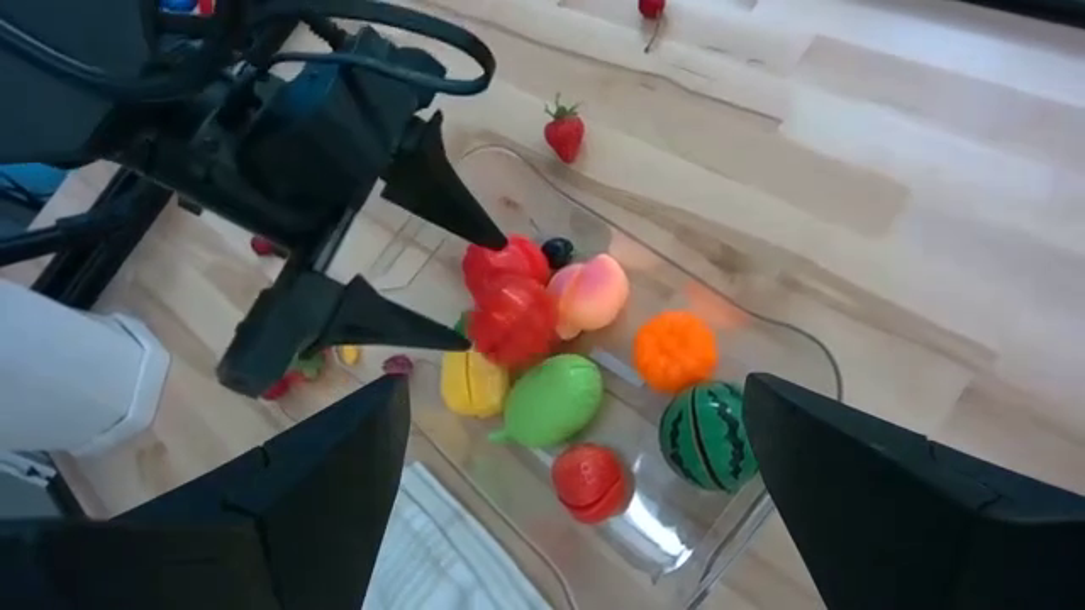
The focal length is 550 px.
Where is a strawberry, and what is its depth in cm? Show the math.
Location: (563, 133)
Edge pixels: (561, 159), (566, 107)
Size in the image = √((566 − 561)² + (159 − 107)²) = 52 px
True size ≈ 4.0 cm
Distance = focal length × true size ÷ size in the image = 550 × 4.0 ÷ 52 = 42.3 cm
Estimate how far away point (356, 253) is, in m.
0.488
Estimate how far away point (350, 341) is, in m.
0.256
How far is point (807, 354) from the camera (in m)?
0.346
